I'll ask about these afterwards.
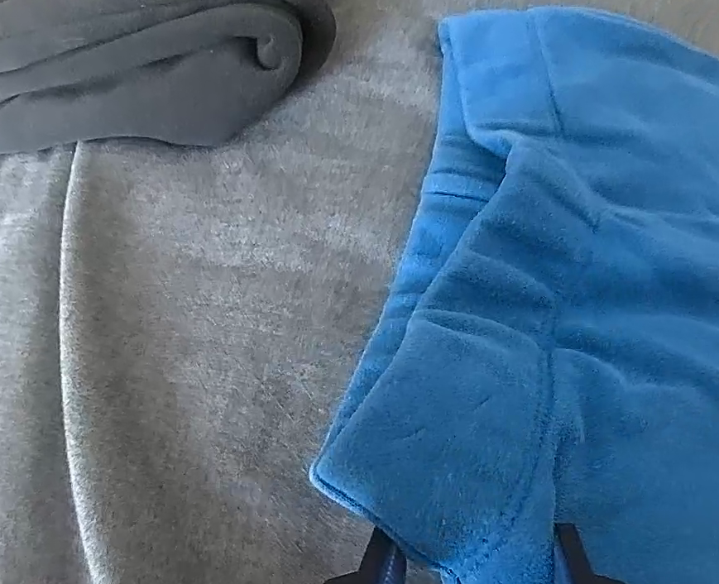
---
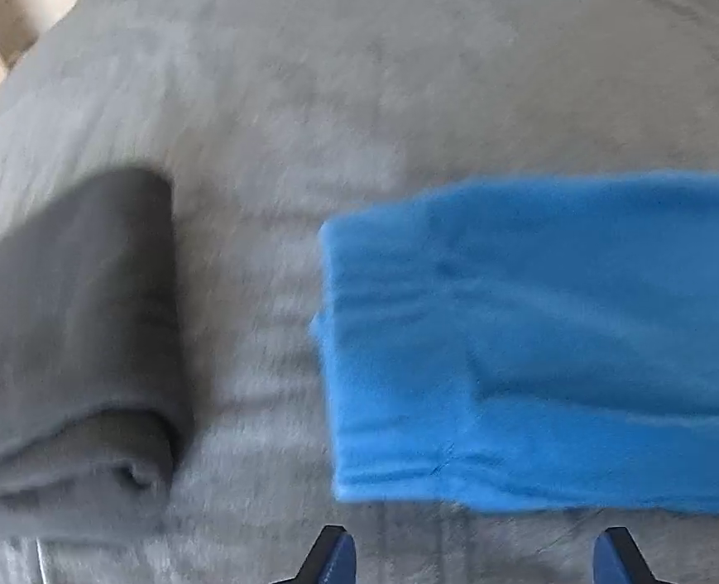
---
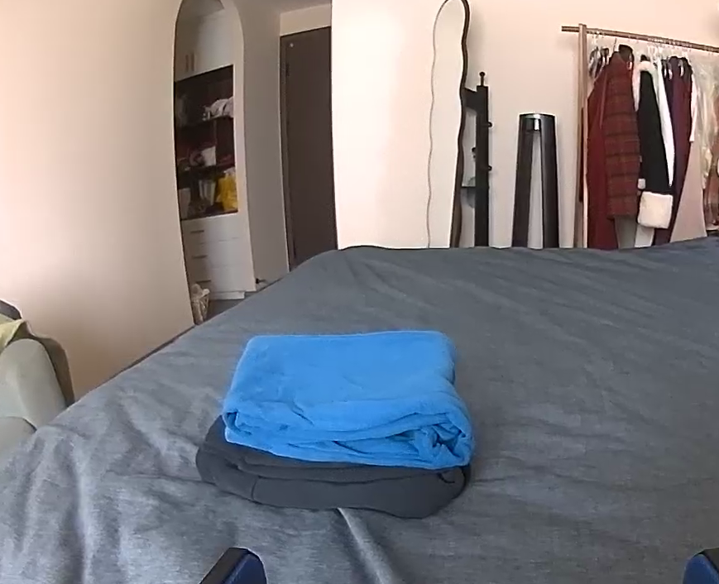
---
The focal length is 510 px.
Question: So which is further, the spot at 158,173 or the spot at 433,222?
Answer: The spot at 158,173

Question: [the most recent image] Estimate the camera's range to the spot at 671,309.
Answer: 951 millimetres

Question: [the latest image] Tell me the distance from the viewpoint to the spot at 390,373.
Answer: 493 millimetres

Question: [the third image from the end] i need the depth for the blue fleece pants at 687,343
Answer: 140 millimetres

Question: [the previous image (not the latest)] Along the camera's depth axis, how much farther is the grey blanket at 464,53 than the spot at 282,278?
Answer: 100 millimetres

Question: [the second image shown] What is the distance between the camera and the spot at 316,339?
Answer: 234 millimetres

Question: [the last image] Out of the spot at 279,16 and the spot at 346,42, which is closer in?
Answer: The spot at 346,42

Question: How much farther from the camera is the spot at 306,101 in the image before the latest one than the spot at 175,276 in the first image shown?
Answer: 178 millimetres

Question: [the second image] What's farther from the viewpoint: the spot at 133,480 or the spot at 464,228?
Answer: The spot at 464,228

